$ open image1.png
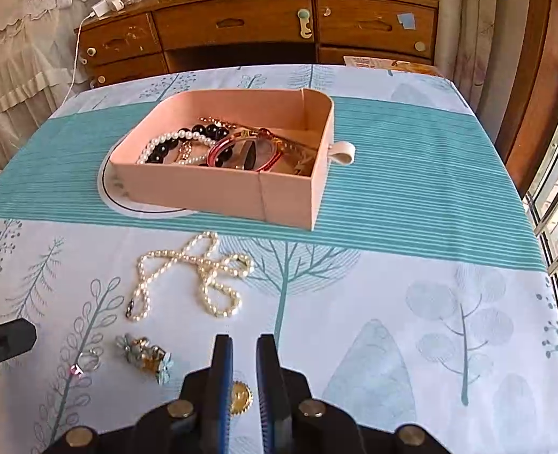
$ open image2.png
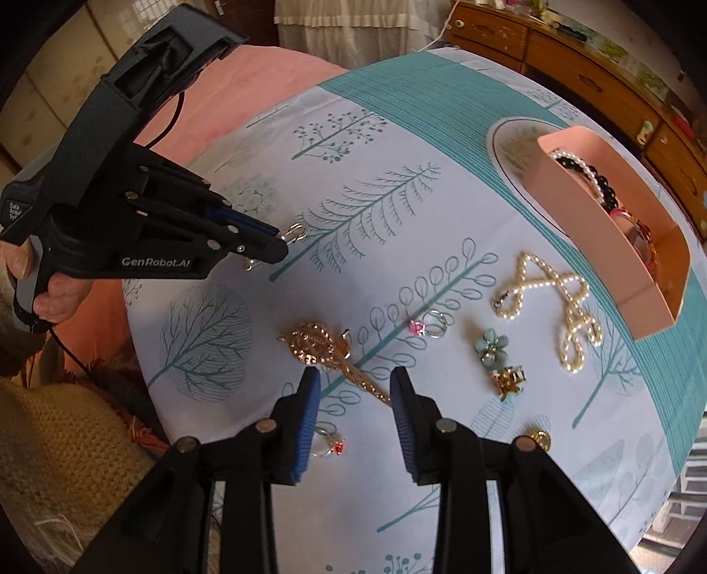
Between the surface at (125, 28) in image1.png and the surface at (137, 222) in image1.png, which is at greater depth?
surface at (125, 28) in image1.png
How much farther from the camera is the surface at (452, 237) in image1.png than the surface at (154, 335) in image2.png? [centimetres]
4.4
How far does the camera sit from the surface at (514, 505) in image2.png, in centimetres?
4.6
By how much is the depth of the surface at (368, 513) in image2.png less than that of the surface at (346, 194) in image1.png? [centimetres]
13.8
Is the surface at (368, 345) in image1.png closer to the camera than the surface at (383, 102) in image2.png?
yes
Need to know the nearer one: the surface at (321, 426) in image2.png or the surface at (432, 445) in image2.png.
surface at (432, 445) in image2.png
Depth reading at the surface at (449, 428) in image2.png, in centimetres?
7.6
